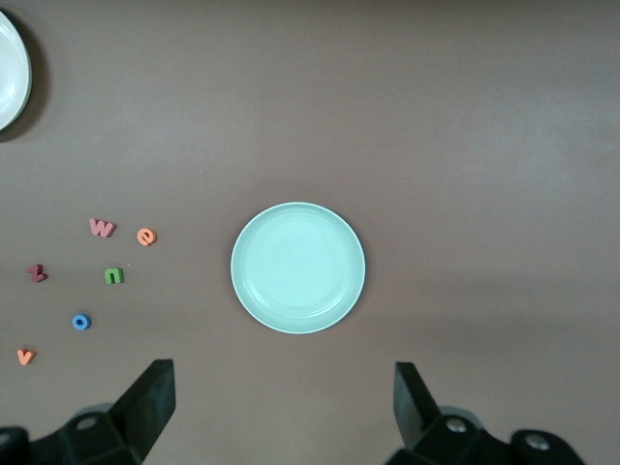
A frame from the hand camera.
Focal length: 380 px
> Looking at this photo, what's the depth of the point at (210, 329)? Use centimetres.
That's 59.5 centimeters.
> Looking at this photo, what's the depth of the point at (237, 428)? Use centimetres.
That's 61.4 centimeters.
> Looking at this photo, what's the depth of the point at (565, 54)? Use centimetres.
That's 52.5 centimeters.
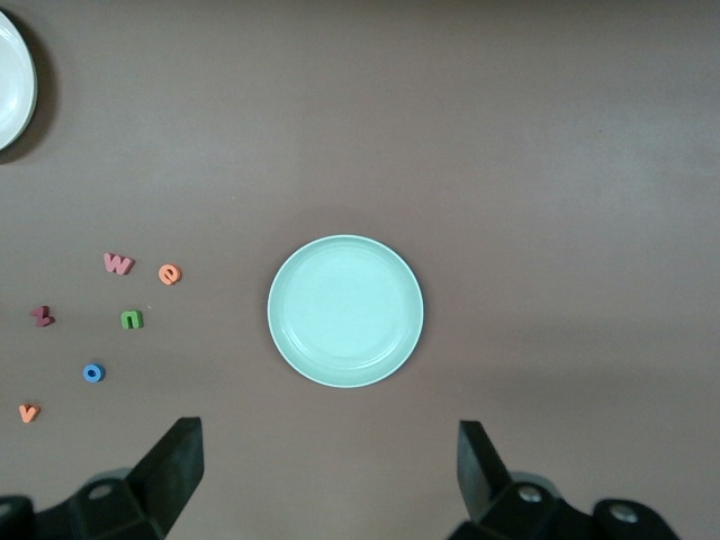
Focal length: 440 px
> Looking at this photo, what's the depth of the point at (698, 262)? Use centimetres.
That's 55.1 centimeters.
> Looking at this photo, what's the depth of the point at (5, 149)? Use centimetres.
That's 57.0 centimeters.
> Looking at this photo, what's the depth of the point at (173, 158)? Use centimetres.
That's 56.2 centimeters.
